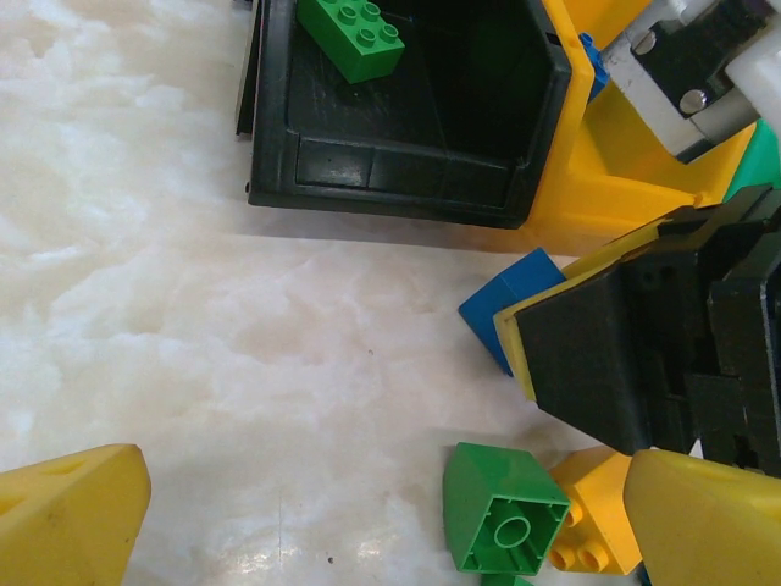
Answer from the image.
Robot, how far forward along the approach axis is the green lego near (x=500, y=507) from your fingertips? 4.5 centimetres.
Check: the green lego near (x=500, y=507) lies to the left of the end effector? No.
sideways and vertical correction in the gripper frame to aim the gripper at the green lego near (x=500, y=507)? 3.9 centimetres right and 6.3 centimetres down.
